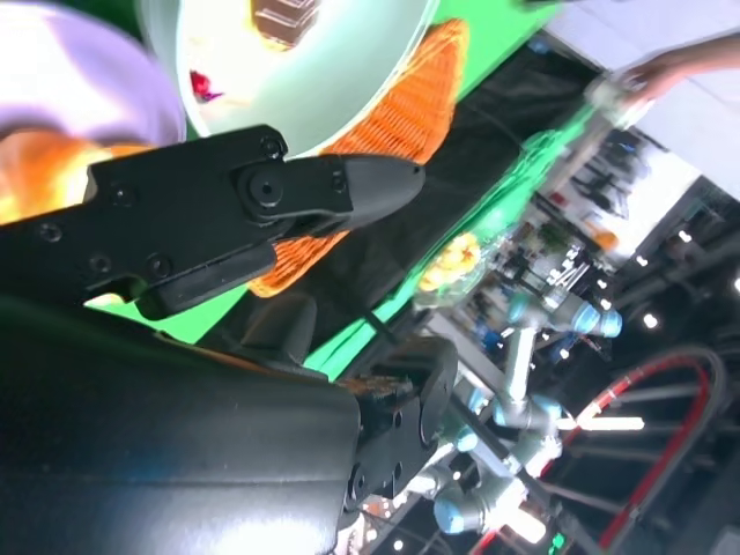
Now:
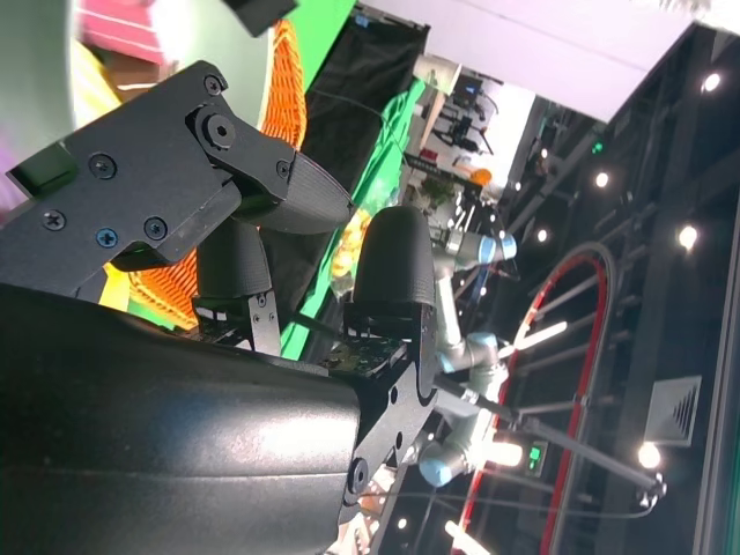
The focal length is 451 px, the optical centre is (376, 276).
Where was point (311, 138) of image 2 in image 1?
[447, 147]
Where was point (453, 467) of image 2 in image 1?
[468, 521]
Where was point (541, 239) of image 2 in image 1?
[648, 325]
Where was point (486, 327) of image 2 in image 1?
[554, 392]
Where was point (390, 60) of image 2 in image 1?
[554, 94]
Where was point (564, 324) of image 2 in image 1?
[640, 422]
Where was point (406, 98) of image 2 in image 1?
[557, 138]
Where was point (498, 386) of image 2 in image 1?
[545, 461]
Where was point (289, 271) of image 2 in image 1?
[379, 268]
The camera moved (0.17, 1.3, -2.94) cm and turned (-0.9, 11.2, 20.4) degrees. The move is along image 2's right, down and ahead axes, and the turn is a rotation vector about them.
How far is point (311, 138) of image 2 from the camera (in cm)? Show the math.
Match in image 1: (447, 147)
Lens distortion: small
Corrected for the turn = (447, 147) rotated by (0.9, -11.2, -20.4) degrees = (310, 138)
Shift in x = 310 - 311 = -1 px, too small to triangulate
Depth by eye ~ 108.3 cm
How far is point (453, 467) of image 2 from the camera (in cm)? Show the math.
Match in image 1: (468, 521)
Lens distortion: small
Corrected for the turn = (468, 521) rotated by (0.9, -11.2, -20.4) degrees = (454, 473)
Shift in y = 473 - 467 = 6 px, too small to triangulate
Depth by eye ~ 168.0 cm
